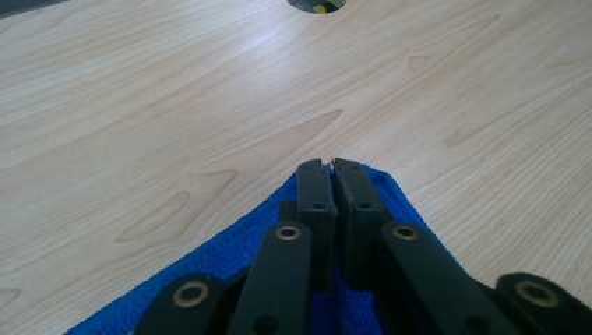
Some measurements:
point (513, 105) distance to camera: 7.6 in
point (161, 141) range from camera: 6.3 in
estimated depth of point (401, 17): 9.2 in
measured depth of point (531, 214): 6.0 in
estimated depth of point (55, 119): 6.4 in
distance from point (531, 214) to point (64, 246): 8.7 in
depth at point (173, 129): 6.5 in
